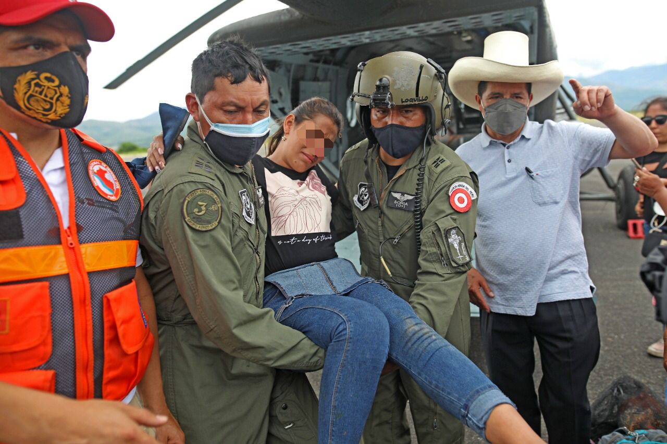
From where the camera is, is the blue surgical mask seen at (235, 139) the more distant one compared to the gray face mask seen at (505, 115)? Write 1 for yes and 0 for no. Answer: 0
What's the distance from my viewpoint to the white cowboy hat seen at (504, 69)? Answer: 1.92 m
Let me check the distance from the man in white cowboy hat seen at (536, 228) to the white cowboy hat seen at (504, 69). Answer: 0.48 m
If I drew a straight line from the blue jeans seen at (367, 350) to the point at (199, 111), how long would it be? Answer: 0.69 m
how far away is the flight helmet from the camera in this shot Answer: 1.78 m
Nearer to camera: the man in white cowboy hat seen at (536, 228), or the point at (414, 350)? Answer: the point at (414, 350)
